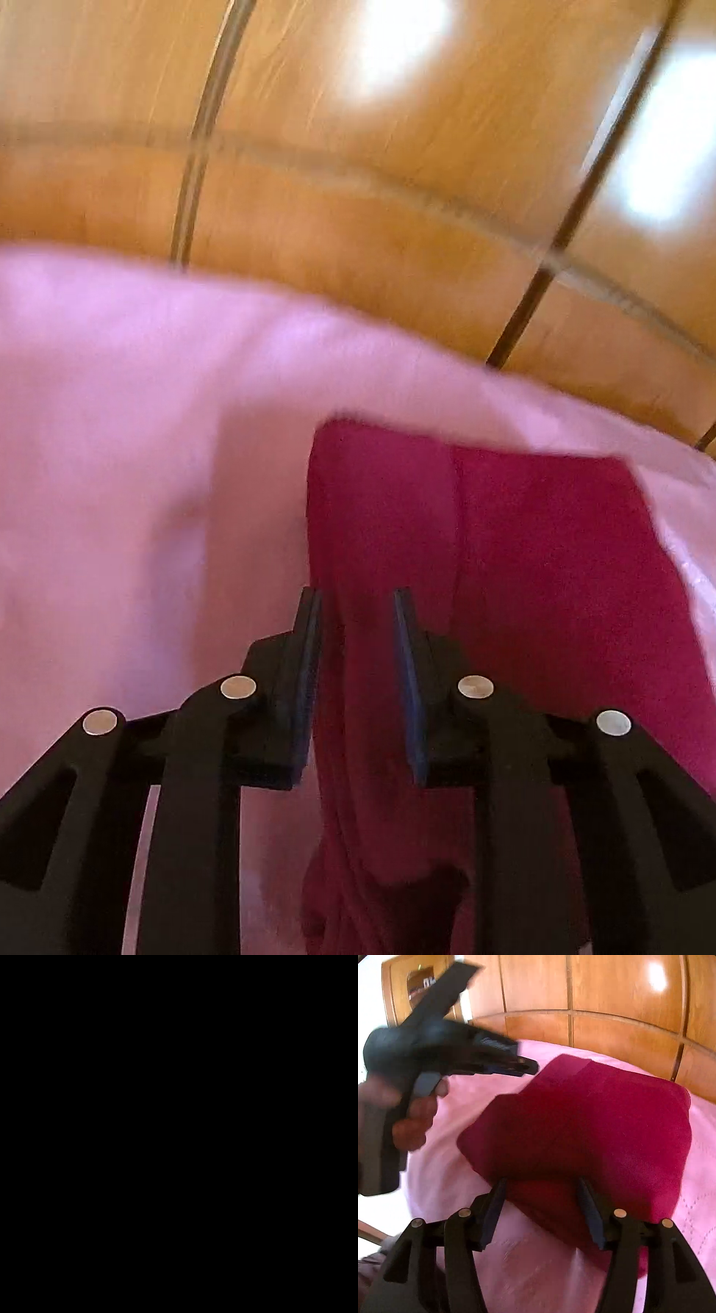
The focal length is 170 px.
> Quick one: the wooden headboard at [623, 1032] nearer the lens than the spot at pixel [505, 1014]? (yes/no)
Yes.
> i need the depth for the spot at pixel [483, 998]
About 0.65m.
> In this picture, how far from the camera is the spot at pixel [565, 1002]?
About 0.47m.
